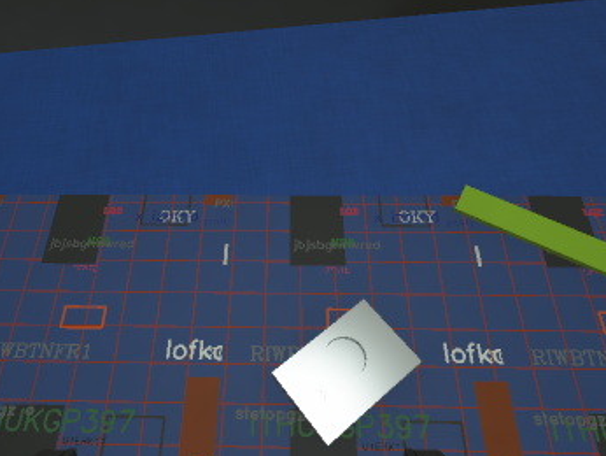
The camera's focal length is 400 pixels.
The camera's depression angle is 60°.
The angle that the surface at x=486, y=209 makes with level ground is 1°.
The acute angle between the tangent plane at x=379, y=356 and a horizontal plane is 0°.
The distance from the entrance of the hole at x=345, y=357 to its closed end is 5 mm.
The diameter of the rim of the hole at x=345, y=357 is 23 mm.
